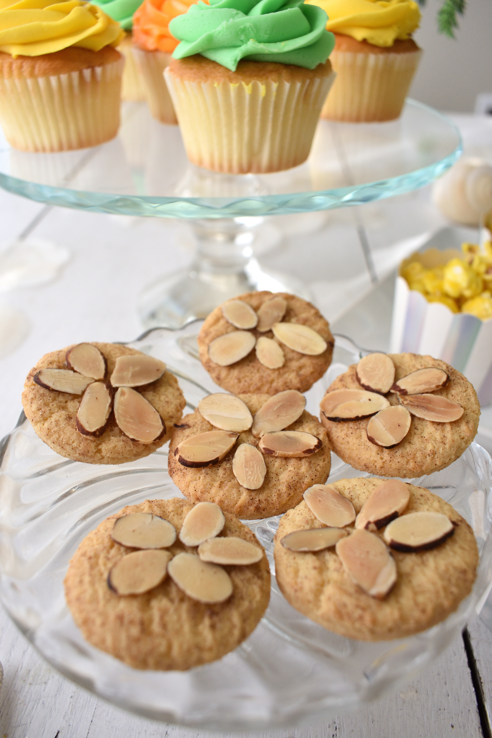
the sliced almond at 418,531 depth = 9.4 inches
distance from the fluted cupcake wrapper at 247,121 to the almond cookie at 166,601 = 8.9 inches
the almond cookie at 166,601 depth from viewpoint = 8.8 inches
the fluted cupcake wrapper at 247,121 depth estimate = 14.3 inches
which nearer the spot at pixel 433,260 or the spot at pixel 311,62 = The spot at pixel 311,62
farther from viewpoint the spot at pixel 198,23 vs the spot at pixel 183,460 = The spot at pixel 198,23
